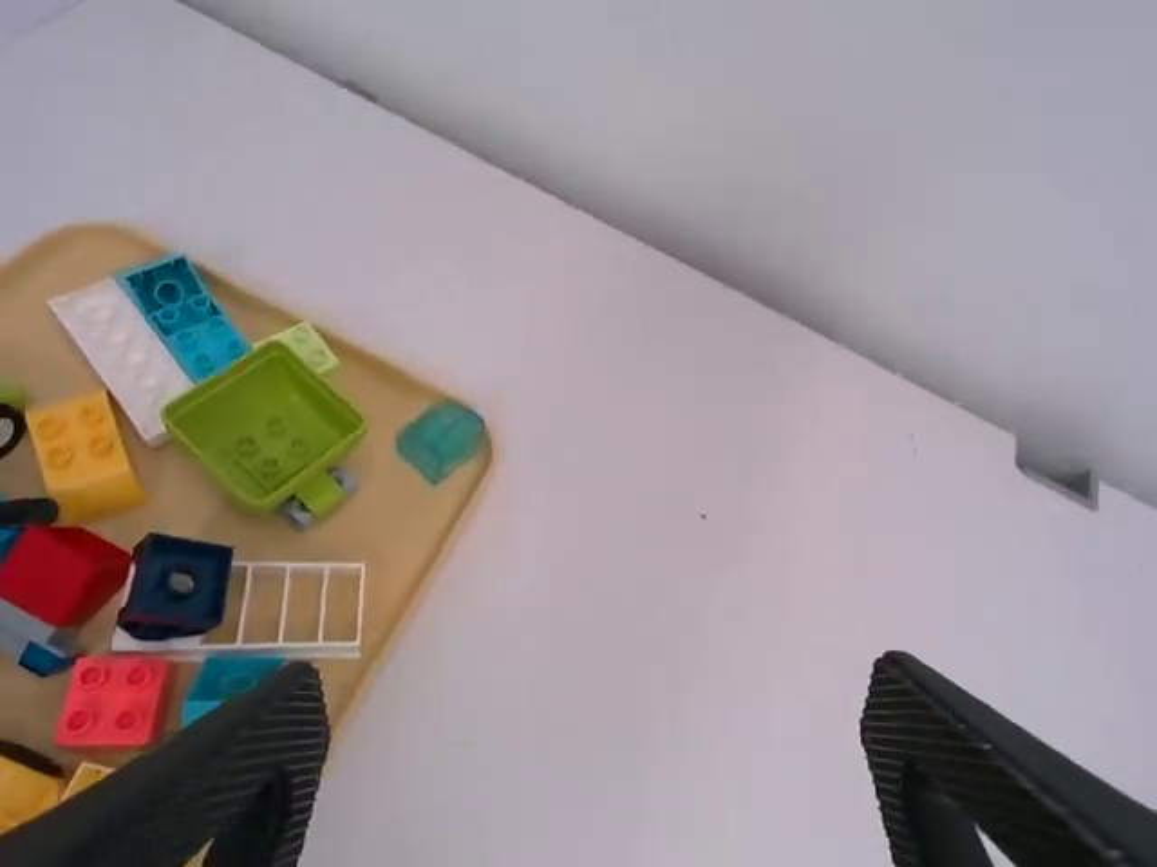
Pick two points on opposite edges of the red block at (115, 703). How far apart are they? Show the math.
Physical span ≈ 3.4 cm
Opposite edges: (115, 656), (115, 748)
Apparent span = 748 - 656 = 92 px
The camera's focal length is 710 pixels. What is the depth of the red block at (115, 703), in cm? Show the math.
Distance from the camera = focal length × physical span / apparent span = 710 × 3.4 / 92 = 26.2 cm
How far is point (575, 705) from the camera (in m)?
0.34
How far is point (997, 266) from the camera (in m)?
0.45
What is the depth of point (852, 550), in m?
0.42
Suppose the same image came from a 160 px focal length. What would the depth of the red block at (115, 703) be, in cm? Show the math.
Distance from the camera = focal length × physical span / apparent span = 160 × 3.4 / 92 = 5.9 cm
